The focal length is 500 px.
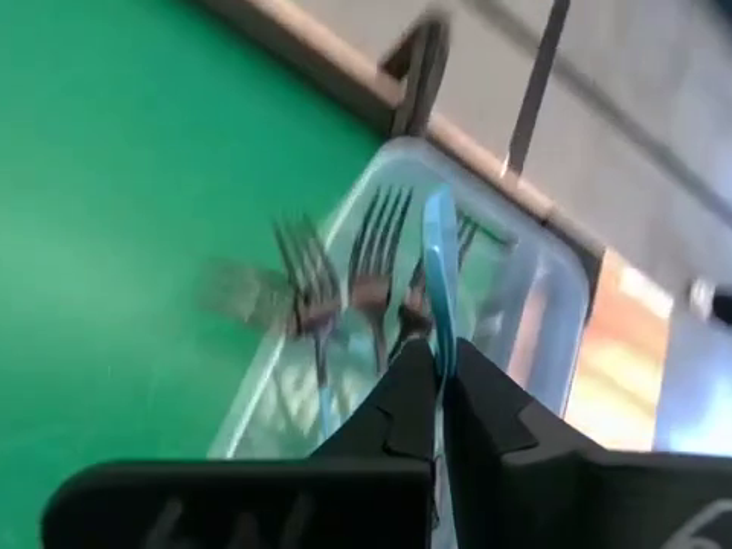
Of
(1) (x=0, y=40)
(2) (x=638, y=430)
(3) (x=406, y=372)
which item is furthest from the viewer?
(2) (x=638, y=430)

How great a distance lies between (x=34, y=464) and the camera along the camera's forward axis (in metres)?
0.210

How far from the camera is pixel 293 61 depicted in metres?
0.303

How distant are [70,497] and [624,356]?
411mm

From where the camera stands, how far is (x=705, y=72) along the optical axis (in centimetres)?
224.9

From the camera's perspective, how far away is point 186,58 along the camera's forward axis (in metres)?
0.282

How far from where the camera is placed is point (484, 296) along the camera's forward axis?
0.294 meters

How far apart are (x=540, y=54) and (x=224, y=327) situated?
69.31 inches

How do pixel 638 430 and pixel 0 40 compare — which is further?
pixel 638 430

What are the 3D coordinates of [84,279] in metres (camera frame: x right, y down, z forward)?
(-0.130, 0.002, 0.234)

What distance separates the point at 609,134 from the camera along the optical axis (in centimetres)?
174.5

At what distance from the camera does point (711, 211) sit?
1974mm

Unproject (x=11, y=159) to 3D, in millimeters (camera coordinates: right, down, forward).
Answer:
(-162, -53, 231)

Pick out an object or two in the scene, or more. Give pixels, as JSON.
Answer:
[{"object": "light blue fork", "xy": [436, 261]}]

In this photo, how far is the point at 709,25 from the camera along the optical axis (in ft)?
7.864

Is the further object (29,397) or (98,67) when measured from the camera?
(98,67)

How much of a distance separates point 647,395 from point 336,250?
0.299 metres

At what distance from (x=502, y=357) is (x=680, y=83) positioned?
2.390 meters
